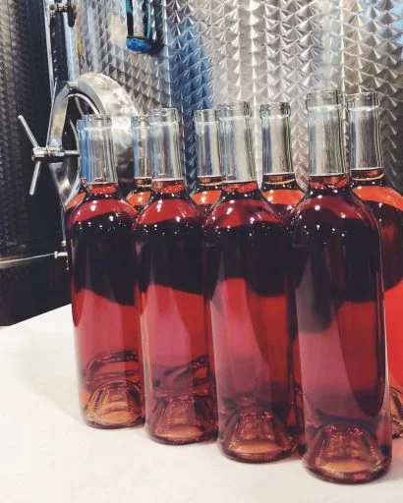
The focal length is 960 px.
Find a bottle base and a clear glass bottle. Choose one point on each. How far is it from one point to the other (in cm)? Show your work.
Bottle base: pixel (345, 455), depth ≈ 73.4 cm
Clear glass bottle: pixel (339, 313), depth ≈ 72.6 cm
Gap in the image plane ≈ 10.8 cm
Depth gap = 73.4 - 72.6 = 0.8 cm
Straight-line distance = √(gap in the image plane² + depth gap²) = √(10.8² + 0.8²) = 10.8 cm
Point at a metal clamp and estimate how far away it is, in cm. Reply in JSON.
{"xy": [43, 154], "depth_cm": 147.5}
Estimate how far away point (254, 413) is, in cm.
78.0
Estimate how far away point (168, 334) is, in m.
0.820
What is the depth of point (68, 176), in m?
1.544
